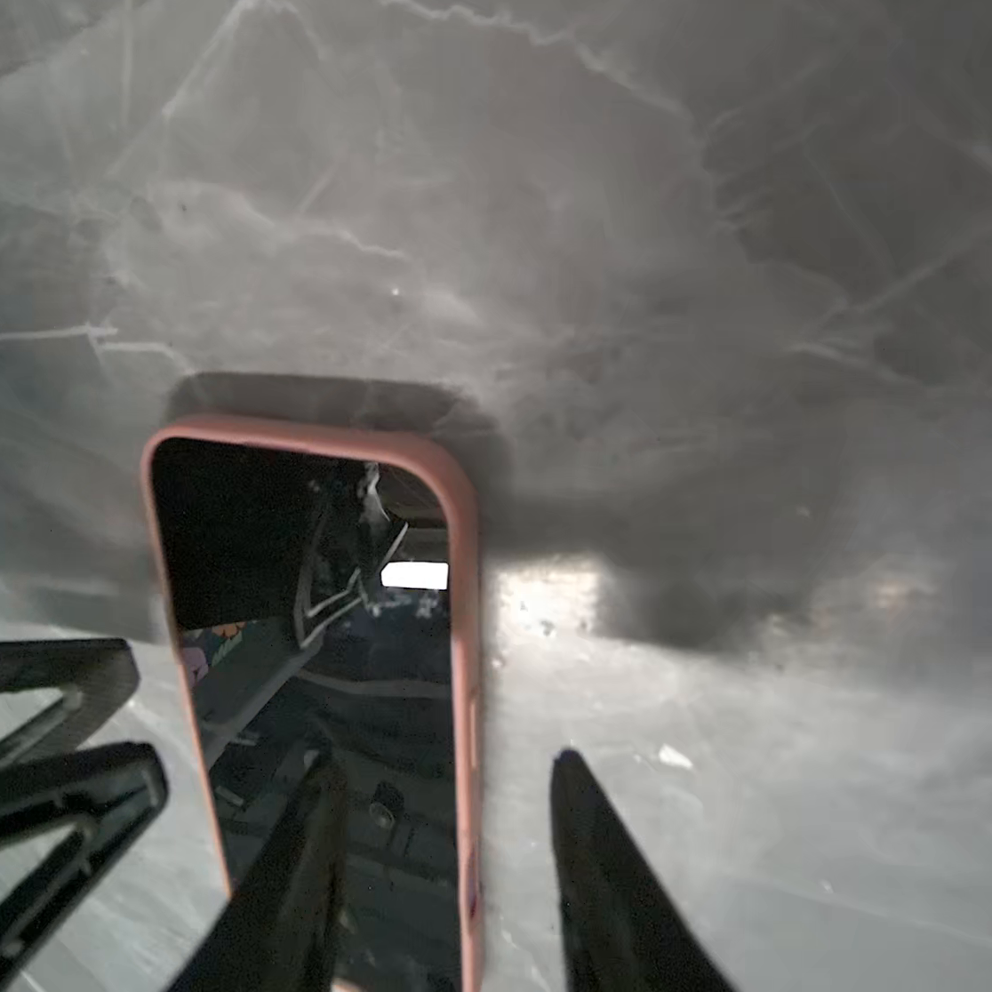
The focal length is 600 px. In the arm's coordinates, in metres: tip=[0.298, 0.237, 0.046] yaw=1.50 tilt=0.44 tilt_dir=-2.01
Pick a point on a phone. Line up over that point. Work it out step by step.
Phone: at (311, 527)
Going straight down, the gripper lands at: (497, 654)
Offset right in the picture ~ -0.037 m
Offset up in the picture ~ 0.024 m
Picture right, in the arm's axes = (cos(yaw), sin(yaw)) = (cos(1.50), sin(1.50)) = (0.071, 0.997)
Picture up, in the arm's axes = (-sin(yaw), cos(yaw)) = (-0.997, 0.071)
Move = offset right * picture right + offset up * picture up = -0.037 * (0.071, 0.997) + 0.024 * (-0.997, 0.071) = (-0.027, -0.035) m
Goal = tip + move = (0.298, 0.237) + (-0.027, -0.035) = (0.271, 0.202) m
Distance to move = sqrt((-0.027)**2 + (-0.035)**2) = 0.044 m
Lined up before the move (within 0.02 m)? 0.044 >= 0.02, so no
